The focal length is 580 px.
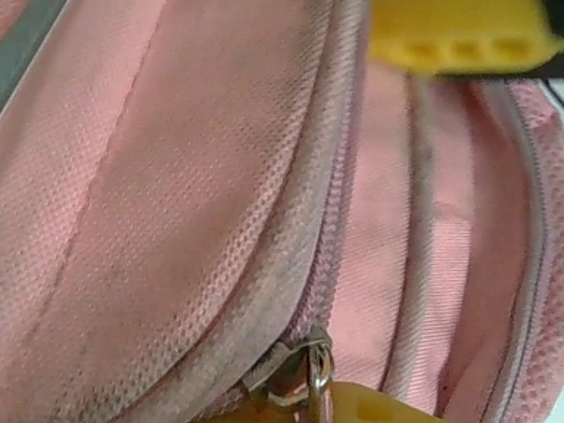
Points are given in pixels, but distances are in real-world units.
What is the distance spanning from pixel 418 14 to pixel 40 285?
11.1 cm

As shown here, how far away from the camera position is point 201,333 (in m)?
0.072

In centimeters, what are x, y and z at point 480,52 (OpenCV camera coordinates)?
(4.9, -3.9, 14.1)

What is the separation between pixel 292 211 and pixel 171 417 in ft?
0.097

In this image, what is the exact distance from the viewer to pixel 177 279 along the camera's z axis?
0.075 metres

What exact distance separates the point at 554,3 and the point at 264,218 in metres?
0.088

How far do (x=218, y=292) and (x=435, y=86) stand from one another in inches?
5.15

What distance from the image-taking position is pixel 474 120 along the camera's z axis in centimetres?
18.4

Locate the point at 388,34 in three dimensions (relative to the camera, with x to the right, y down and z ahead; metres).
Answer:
(0.028, -0.046, 0.151)

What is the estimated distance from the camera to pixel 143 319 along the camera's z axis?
0.241 ft

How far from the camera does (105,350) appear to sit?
0.239 ft

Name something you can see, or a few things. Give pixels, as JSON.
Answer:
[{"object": "backpack", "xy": [93, 176]}]

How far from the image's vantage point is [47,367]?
0.074 metres

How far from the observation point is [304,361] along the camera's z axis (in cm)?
8.0

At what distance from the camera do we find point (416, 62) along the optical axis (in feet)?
0.513
